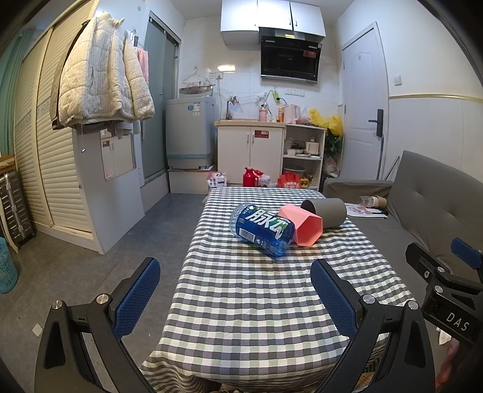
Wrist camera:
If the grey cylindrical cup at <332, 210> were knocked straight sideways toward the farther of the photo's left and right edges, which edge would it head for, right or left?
left
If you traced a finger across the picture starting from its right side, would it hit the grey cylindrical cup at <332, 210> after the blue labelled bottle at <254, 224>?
no
